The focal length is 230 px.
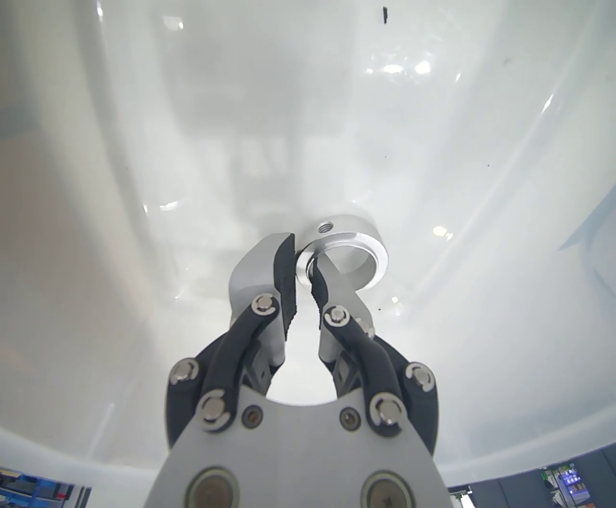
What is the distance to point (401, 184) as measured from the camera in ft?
0.352

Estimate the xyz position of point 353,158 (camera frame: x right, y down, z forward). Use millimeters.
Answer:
(23, -43, 99)

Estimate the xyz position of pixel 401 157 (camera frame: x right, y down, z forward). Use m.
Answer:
(0.044, -0.044, 0.099)

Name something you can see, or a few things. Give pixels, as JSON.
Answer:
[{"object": "metal ring", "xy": [344, 232]}]

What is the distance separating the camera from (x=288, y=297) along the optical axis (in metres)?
0.110

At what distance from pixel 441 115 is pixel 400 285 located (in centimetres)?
10.0

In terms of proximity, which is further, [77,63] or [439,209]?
[439,209]

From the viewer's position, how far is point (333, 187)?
10.7 centimetres

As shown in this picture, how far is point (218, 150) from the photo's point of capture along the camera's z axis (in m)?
0.095

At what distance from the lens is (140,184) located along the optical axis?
0.103 meters

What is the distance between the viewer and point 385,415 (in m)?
0.057

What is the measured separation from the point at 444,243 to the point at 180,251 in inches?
5.95

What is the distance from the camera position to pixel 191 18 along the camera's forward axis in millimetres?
68

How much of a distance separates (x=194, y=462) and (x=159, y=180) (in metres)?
0.105

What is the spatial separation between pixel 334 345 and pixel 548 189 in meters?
0.138

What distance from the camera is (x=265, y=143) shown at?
3.70 inches

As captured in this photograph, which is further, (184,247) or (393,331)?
(393,331)

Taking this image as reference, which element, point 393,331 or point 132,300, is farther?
point 393,331
